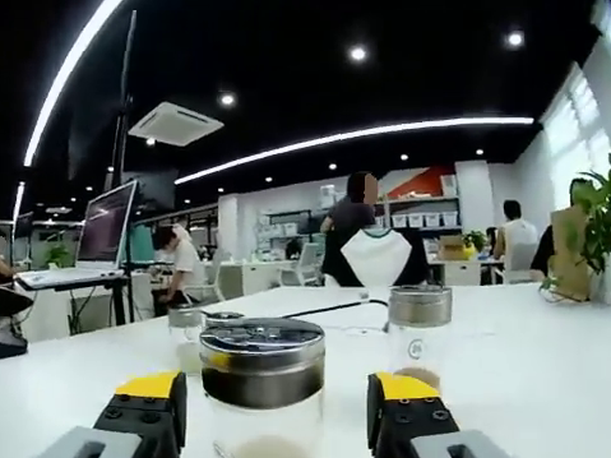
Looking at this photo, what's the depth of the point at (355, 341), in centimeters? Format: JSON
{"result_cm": 41.9}
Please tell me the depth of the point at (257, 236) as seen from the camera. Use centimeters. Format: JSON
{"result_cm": 580.2}
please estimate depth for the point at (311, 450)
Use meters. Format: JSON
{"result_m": 0.091}
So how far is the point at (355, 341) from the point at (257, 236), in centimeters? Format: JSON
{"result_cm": 550.3}
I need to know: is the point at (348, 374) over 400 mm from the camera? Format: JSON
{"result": false}
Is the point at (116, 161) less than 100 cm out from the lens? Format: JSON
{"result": true}
